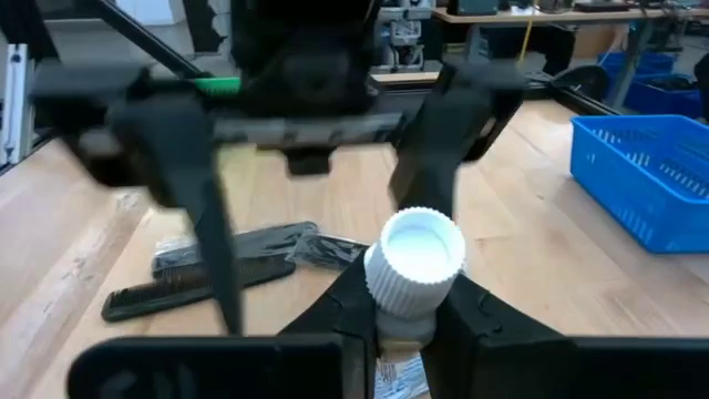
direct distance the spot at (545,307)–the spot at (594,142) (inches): 7
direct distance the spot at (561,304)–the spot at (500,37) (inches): 83
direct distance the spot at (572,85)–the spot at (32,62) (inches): 29
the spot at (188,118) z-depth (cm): 12
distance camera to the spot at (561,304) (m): 0.24
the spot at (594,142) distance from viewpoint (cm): 32
